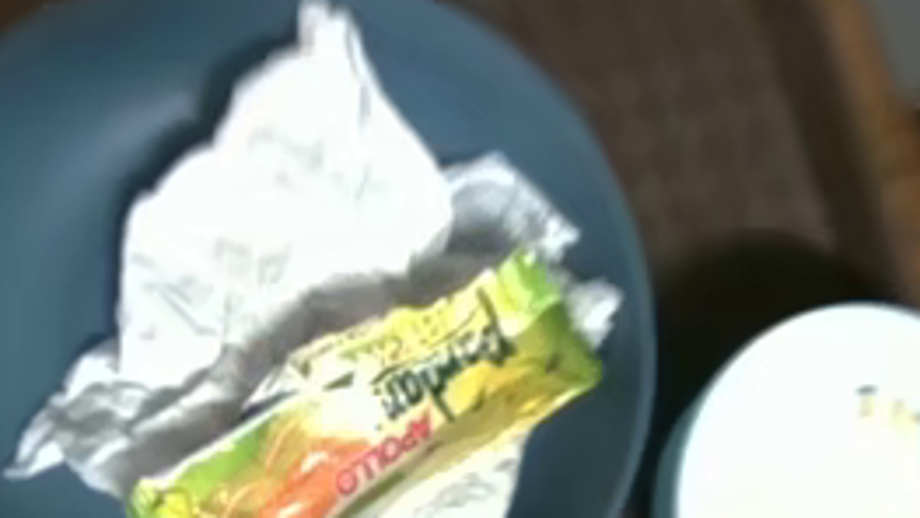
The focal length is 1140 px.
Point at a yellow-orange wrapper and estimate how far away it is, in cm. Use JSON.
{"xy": [446, 376], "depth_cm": 32.2}
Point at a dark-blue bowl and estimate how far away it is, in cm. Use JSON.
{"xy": [89, 96], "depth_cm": 30.8}
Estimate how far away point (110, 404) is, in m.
0.315
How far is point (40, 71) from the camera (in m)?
0.294
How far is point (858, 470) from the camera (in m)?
0.367
